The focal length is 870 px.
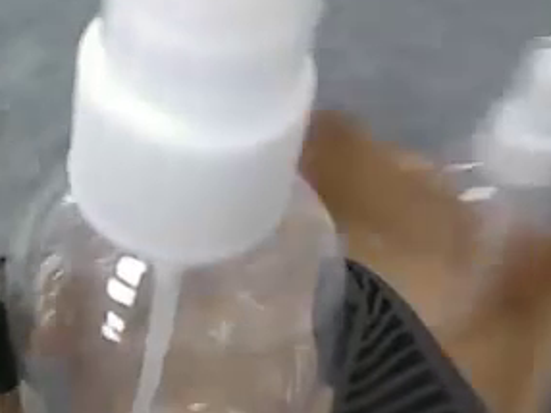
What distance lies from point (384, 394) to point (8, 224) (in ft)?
0.995

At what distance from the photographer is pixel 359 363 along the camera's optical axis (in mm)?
111

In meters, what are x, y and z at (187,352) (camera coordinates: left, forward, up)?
(0.012, 0.116, -0.019)

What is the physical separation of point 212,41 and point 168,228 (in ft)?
0.090

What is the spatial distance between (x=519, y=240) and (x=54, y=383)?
0.842 feet

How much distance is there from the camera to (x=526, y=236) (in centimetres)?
34.3

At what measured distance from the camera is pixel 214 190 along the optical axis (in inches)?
3.73

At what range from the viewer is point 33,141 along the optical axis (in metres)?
0.402

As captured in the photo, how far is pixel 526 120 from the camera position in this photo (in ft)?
0.937

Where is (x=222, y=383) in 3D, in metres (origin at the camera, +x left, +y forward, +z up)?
(0.007, 0.120, -0.024)

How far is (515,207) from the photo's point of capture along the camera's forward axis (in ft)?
1.017

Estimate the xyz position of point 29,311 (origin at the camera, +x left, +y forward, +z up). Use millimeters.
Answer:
(33, 117, -14)

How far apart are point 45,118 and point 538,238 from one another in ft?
0.747

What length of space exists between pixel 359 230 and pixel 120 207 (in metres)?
0.318

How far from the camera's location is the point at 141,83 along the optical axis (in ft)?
0.280

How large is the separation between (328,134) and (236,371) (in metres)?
0.275

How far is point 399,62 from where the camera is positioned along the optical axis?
472 mm

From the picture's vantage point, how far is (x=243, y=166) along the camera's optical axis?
0.306 ft
